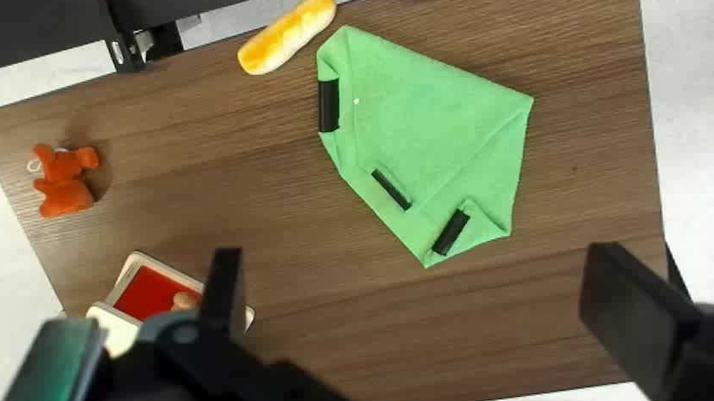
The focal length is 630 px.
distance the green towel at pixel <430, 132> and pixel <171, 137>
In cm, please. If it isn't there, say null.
Roughly 25.4 cm

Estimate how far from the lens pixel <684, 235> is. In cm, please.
Roughly 137.0 cm

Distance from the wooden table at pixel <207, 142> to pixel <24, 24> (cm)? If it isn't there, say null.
Roughly 20.4 cm

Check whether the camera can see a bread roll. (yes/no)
Yes

